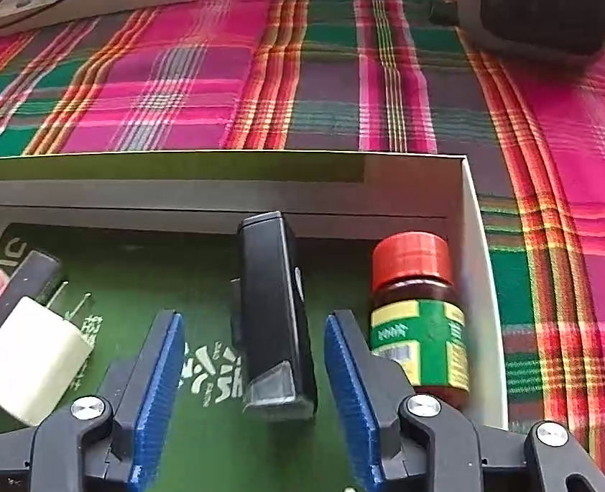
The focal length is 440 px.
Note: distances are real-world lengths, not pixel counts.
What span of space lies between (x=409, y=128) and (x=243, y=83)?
0.100m

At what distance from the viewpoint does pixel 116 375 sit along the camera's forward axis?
0.289 ft

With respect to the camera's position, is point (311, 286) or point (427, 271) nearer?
point (427, 271)

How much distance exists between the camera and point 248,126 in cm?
22.3

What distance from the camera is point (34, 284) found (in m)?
0.156

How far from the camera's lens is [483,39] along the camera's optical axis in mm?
255

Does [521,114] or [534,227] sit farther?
[521,114]

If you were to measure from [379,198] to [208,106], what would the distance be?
0.121 metres

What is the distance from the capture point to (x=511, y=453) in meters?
0.074

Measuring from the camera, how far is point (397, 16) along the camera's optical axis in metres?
0.295

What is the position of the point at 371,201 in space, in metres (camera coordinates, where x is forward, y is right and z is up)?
(0.169, 0.027, 0.017)

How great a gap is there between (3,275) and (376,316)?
0.163 m

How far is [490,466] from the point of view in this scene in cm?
7.1

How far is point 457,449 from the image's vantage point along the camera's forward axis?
7.1 centimetres

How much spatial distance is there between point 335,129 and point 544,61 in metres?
0.167

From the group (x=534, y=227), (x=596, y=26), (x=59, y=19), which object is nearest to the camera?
(x=534, y=227)

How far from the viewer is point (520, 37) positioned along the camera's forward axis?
240mm

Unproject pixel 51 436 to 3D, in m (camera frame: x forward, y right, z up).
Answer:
(0.066, -0.044, -0.036)

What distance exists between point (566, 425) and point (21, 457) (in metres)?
0.160

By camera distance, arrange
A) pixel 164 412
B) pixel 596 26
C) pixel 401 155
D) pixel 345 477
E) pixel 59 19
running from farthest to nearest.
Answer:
1. pixel 59 19
2. pixel 596 26
3. pixel 401 155
4. pixel 345 477
5. pixel 164 412

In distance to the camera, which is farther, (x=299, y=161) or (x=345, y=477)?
(x=299, y=161)

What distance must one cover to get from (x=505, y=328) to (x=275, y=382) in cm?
9.0

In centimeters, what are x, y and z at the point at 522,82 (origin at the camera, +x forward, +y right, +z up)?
(24.1, 14.2, 9.9)
